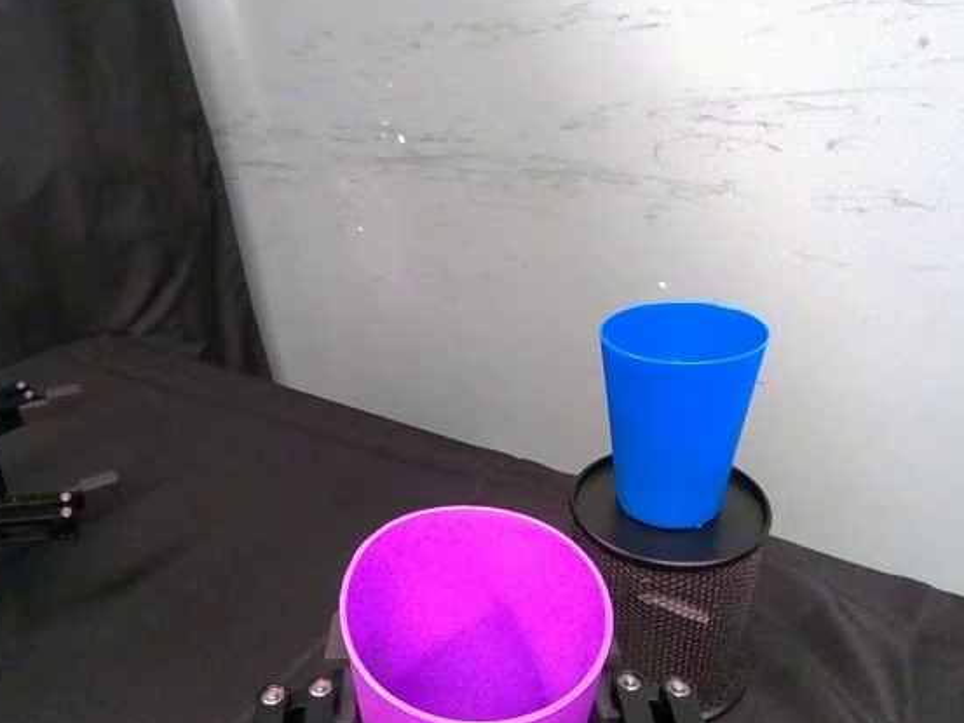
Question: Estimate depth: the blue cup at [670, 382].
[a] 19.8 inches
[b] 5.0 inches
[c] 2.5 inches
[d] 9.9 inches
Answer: d

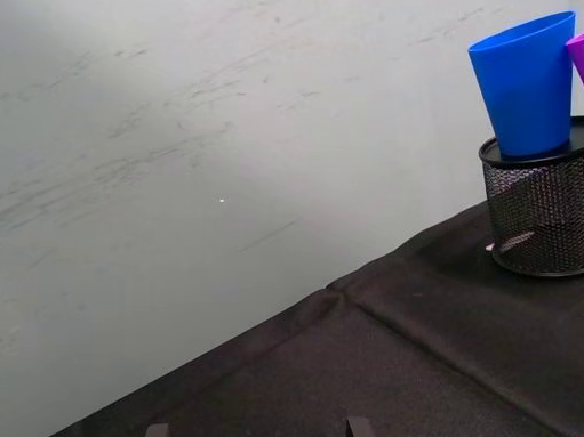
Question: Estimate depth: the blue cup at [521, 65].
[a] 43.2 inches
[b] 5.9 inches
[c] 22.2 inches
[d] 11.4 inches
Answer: d

